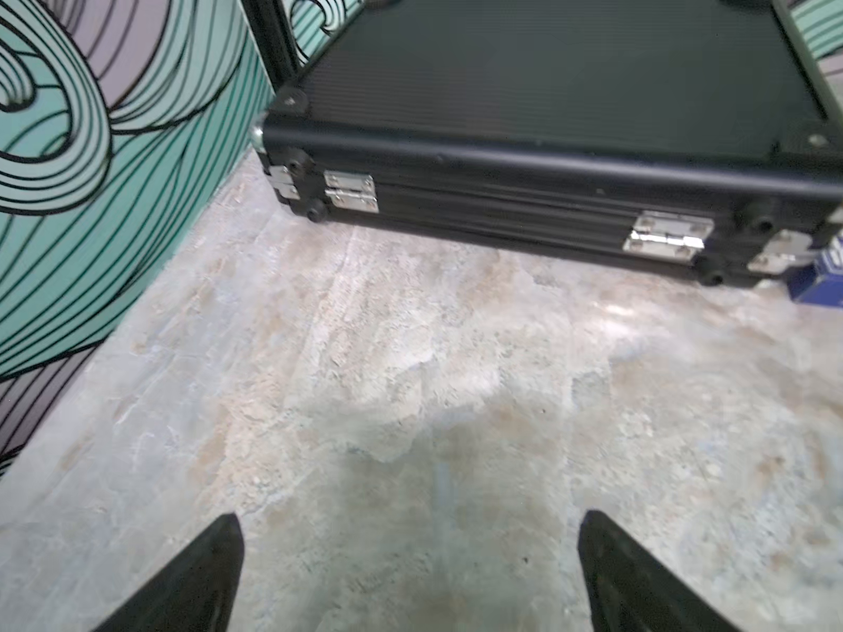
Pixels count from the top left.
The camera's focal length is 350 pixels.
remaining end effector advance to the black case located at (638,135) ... 12.2 centimeters
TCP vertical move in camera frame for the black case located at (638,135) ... up
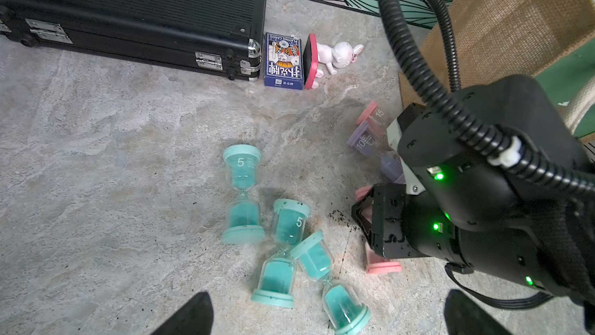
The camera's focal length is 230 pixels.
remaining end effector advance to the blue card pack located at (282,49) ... 34.9 centimeters
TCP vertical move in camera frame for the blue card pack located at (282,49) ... up
